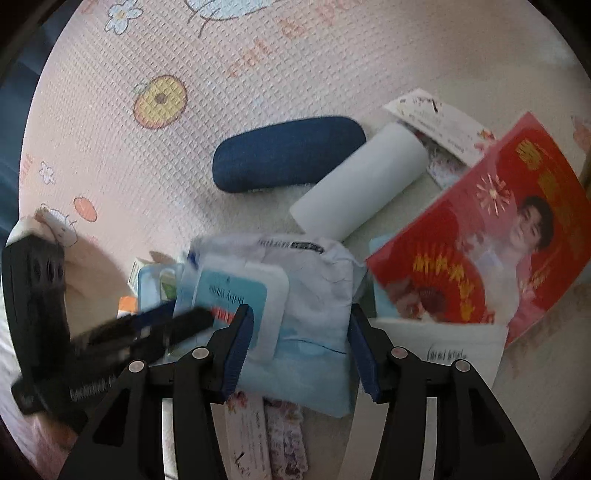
Estimate how far from the lens the textured pink mat located at column 148, row 148 is. Give it in inches. Digits only.
7.4
Which would the camera see as farther away: the spot at pixel column 288, row 64 or the spot at pixel column 277, row 427?
spot at pixel column 288, row 64
The spot at pixel column 136, row 108 or the spot at pixel column 431, row 165: which one is farther away from the camera?
spot at pixel column 136, row 108
depth check: the spot at pixel column 237, row 288 vs the spot at pixel column 312, row 127, which is farther
spot at pixel column 312, row 127
